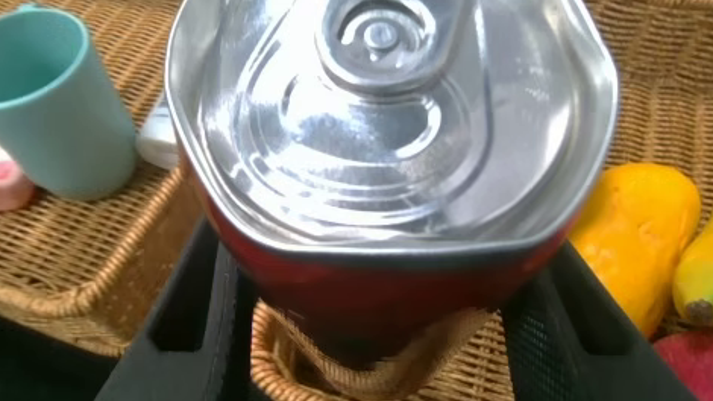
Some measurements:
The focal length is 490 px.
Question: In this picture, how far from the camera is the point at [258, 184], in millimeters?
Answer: 76 millimeters

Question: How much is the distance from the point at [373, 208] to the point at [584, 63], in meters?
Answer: 0.044 meters

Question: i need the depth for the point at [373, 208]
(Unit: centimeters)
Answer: 7.4 centimeters

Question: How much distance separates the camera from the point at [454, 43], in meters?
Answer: 0.084 meters

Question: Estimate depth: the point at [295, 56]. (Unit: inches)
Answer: 3.3 inches

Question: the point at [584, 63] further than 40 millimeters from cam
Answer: yes

